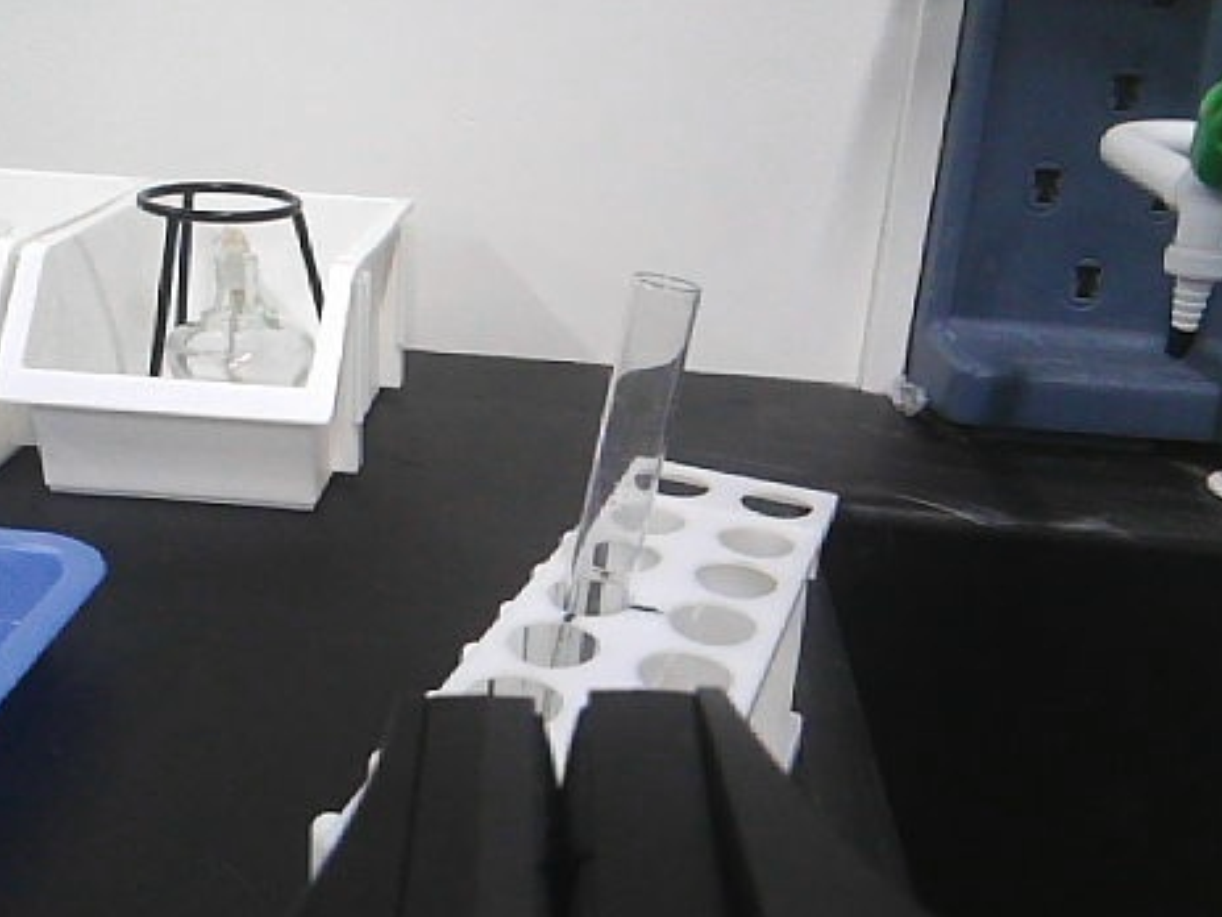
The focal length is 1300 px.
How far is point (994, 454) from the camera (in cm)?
73.6
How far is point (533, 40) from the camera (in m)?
0.792
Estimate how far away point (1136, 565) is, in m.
0.652
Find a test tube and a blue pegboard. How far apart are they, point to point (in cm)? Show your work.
Test tube: pixel (630, 441), depth ≈ 32.9 cm
Blue pegboard: pixel (1041, 309), depth ≈ 80.1 cm
Offset in the image plane ≈ 28.9 cm
Depth offset = 80.1 − 32.9 = 47.2 cm
Distance = √(offset in the image plane² + depth offset²) = √(28.9² + 47.2²) = 55.3 cm
